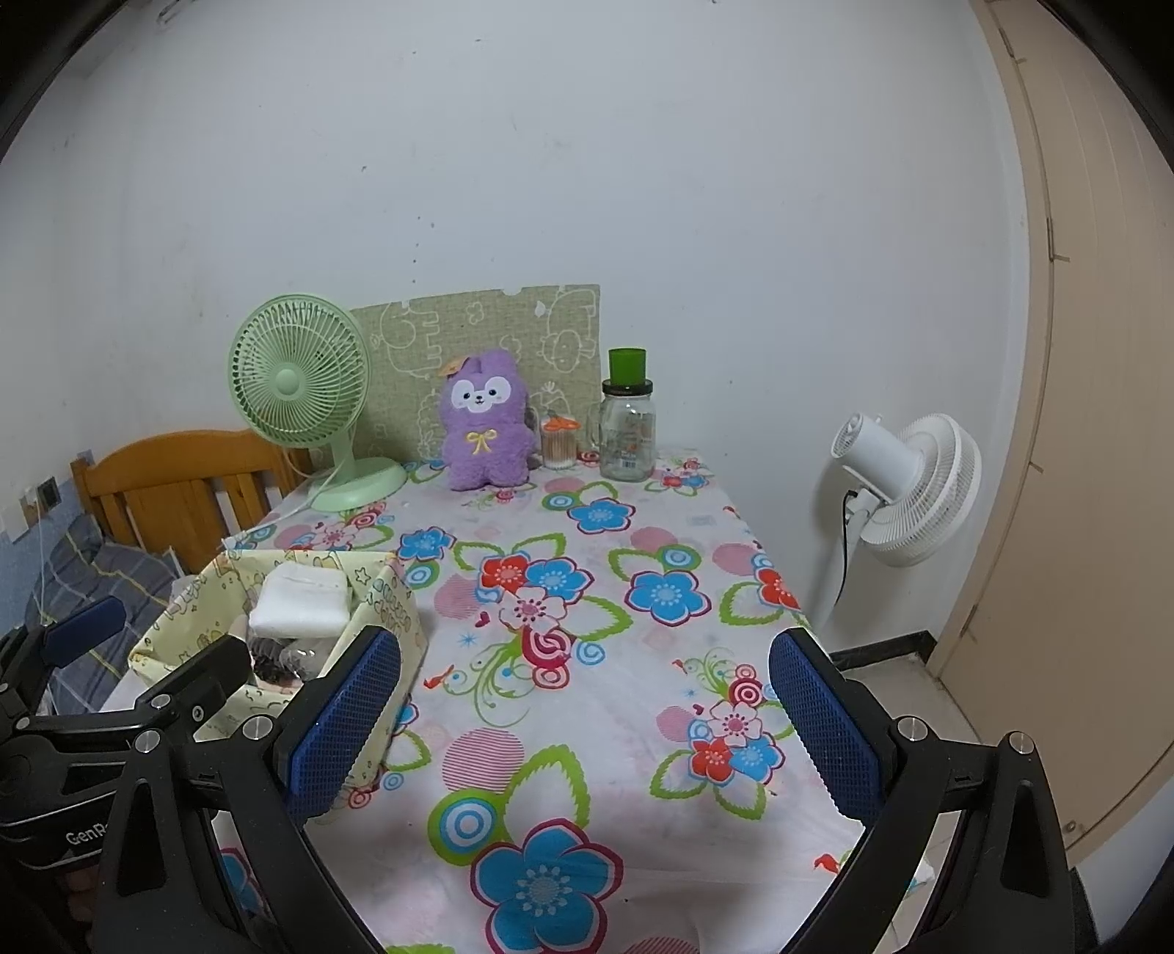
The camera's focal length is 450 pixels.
the white towel depth from viewpoint ... 0.256 metres
d(the white towel at (303, 601), the white fan at (923, 475)) ... 0.837 metres
3D dist the green desk fan at (299, 362) to the purple plush toy at (483, 398) ... 0.276 metres
width across the purple plush toy ... 0.126 metres
farthest of the green desk fan at (299, 362) and the white fan at (923, 475) ... The white fan
